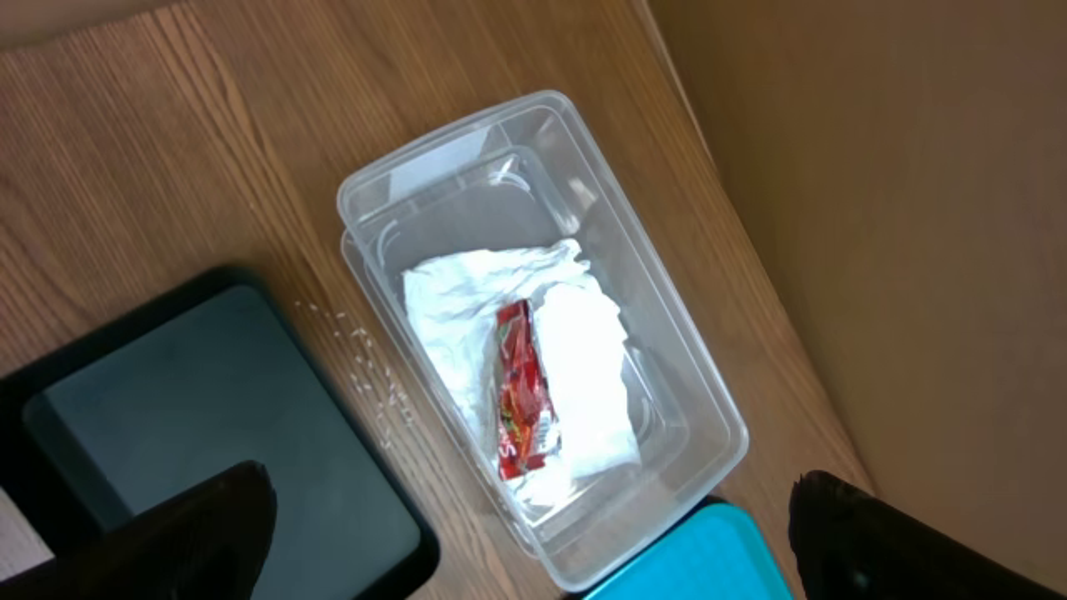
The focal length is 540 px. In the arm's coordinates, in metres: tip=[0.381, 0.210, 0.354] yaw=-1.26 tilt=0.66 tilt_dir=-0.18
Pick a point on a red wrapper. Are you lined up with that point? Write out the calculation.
Red wrapper: at (527, 422)
Where the gripper would land, going straight down: (377, 391)
Error right in the picture ≈ 0.106 m
Error up in the picture ≈ -0.022 m
Picture right, in the arm's axes = (cos(yaw), sin(yaw)) = (cos(-1.26), sin(-1.26)) = (0.306, -0.952)
Picture up, in the arm's axes = (-sin(yaw), cos(yaw)) = (0.952, 0.306)
Move = error right × picture right + error up × picture up = 0.106 × (0.306, -0.952) + (-0.022) × (0.952, 0.306) = (0.011, -0.108) m
New position = tip + move = (0.381, 0.210) + (0.011, -0.108) = (0.392, 0.102) m
Length of the move = √(0.011² + (-0.108)²) = 0.109 m
Lined up (within 0.02 m)? 0.109 ≥ 0.02, so no
